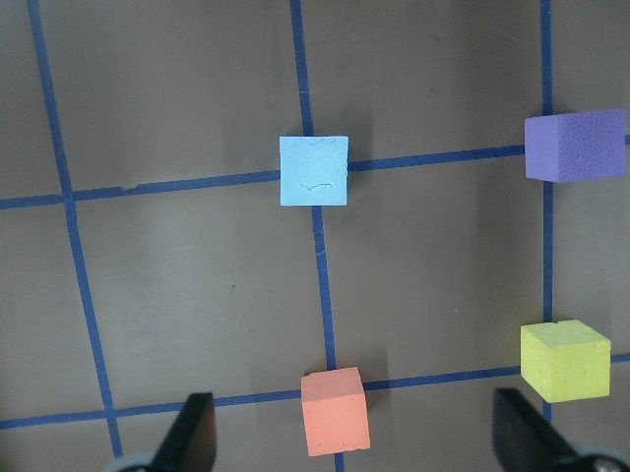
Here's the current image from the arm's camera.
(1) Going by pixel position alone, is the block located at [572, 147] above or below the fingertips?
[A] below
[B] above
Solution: B
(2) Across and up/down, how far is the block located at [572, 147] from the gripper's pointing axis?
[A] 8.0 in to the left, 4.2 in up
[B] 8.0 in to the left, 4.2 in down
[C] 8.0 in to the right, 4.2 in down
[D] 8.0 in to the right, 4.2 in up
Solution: D
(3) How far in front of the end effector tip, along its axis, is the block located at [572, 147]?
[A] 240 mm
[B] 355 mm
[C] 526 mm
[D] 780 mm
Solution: A
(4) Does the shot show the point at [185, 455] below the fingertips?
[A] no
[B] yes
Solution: B
